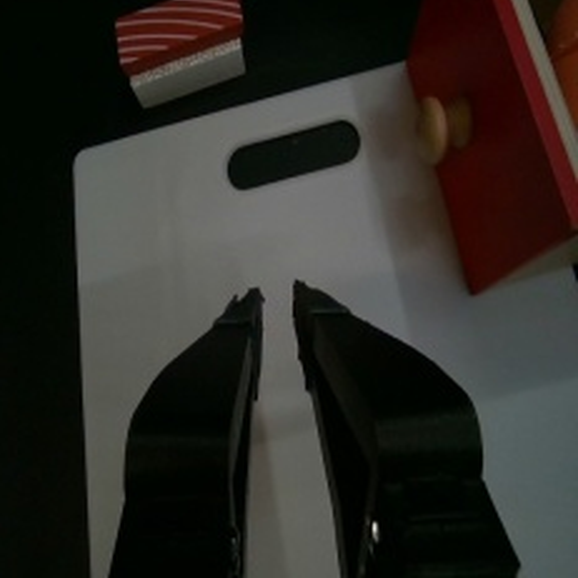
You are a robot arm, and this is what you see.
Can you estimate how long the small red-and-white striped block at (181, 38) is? Around 7.3 centimetres.
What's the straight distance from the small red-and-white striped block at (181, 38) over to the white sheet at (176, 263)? Around 10.0 centimetres.
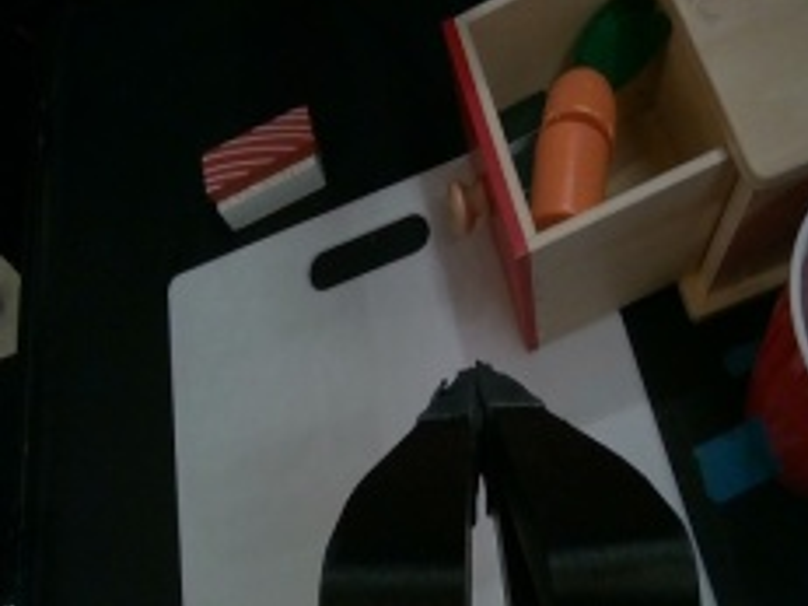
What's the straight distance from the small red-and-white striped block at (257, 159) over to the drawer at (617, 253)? Around 23.5 centimetres.
